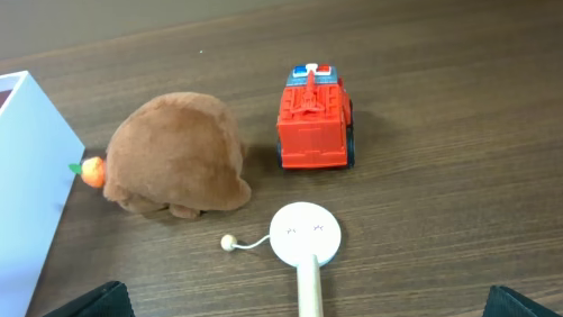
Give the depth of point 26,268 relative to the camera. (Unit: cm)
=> 27.5 cm
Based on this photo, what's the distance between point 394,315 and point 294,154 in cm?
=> 13.2 cm
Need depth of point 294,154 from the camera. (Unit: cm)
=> 28.1 cm
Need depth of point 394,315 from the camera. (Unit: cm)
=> 21.8 cm
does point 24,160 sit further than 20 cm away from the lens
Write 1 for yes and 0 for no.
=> 1
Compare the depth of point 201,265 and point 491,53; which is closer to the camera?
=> point 201,265
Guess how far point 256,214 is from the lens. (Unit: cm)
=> 29.3 cm
